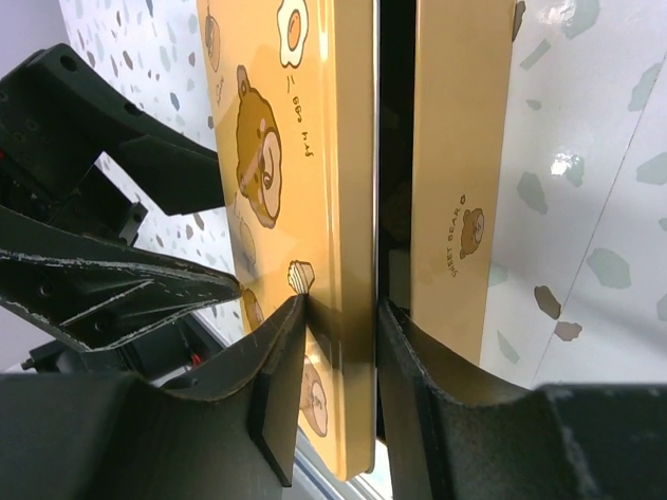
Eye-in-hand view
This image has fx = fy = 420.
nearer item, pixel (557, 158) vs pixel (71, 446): pixel (71, 446)
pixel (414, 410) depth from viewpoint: 0.069 metres
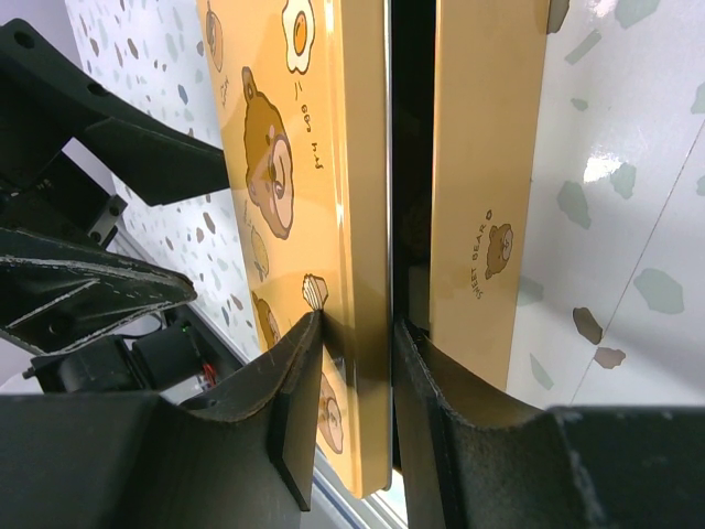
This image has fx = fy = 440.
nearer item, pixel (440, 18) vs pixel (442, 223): pixel (440, 18)
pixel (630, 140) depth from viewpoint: 0.120 metres
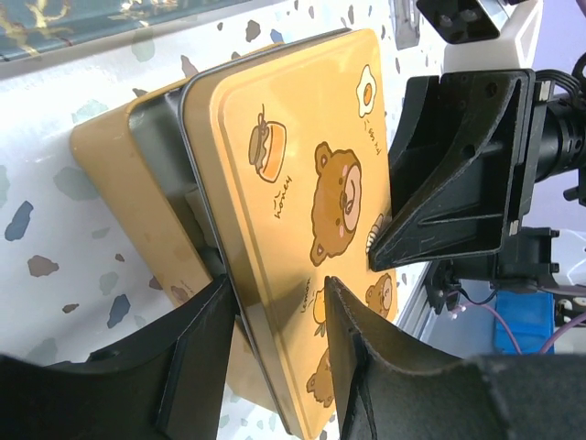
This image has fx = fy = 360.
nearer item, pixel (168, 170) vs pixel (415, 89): pixel (168, 170)
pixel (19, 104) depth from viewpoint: 0.140 metres
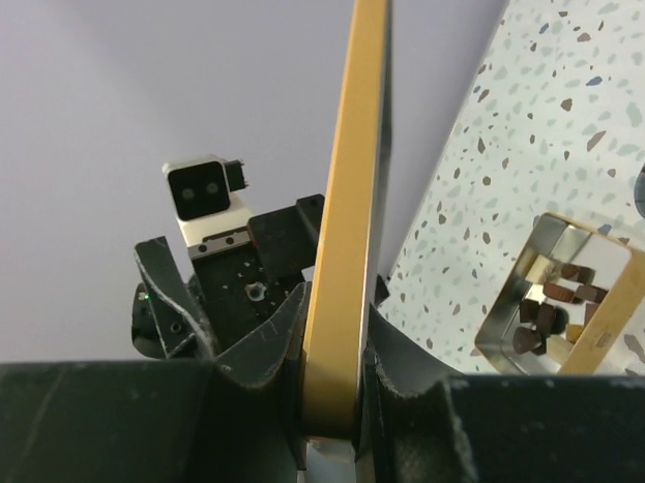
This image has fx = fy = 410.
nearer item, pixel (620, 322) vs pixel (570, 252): pixel (620, 322)
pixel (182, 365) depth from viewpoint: 0.034 metres
